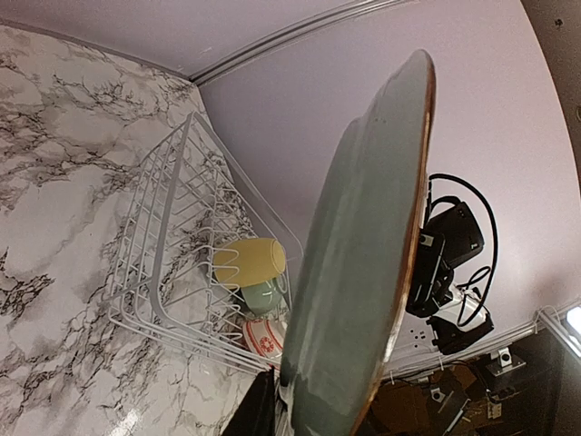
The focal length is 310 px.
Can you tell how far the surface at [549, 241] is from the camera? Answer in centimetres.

About 68.3 centimetres.

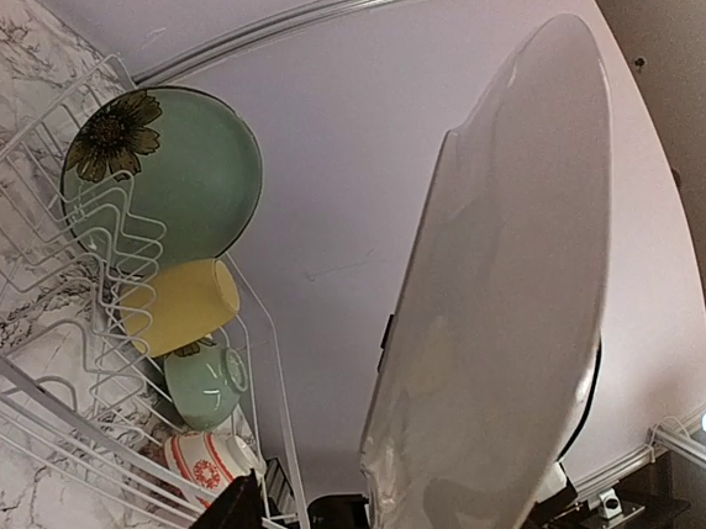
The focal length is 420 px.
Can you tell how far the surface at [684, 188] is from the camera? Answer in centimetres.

About 162.9 centimetres.

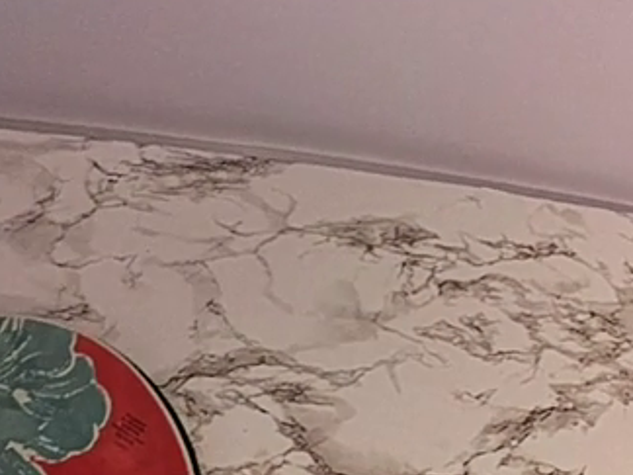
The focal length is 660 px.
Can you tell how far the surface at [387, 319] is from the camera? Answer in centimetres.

About 47.7 centimetres.

